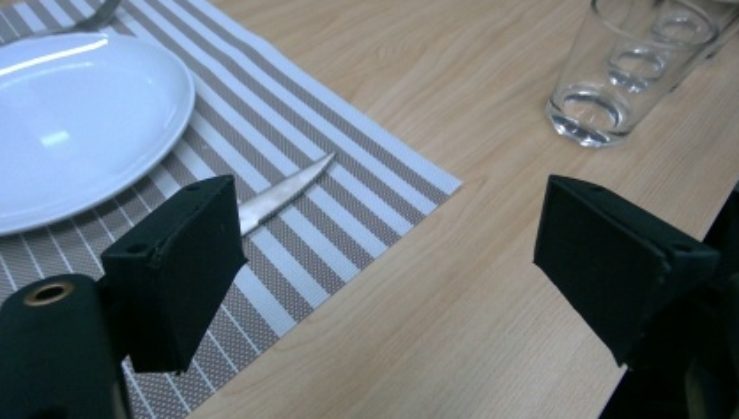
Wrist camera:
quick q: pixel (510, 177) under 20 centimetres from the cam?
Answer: No.
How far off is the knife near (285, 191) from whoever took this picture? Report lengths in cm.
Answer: ~24.4 centimetres.
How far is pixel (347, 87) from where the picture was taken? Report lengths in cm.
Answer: ~31.8 centimetres.
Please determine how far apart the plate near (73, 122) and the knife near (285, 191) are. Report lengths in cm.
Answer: ~17.4 centimetres.
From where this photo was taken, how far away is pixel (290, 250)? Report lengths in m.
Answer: ~0.224 metres.
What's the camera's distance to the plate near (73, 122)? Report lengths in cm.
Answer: ~27.6 centimetres.
